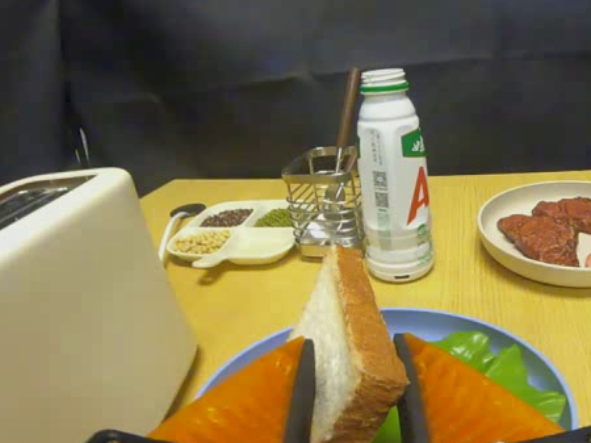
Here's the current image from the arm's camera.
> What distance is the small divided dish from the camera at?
51.5 centimetres
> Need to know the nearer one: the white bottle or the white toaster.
the white toaster
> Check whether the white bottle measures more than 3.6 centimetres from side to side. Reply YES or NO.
YES
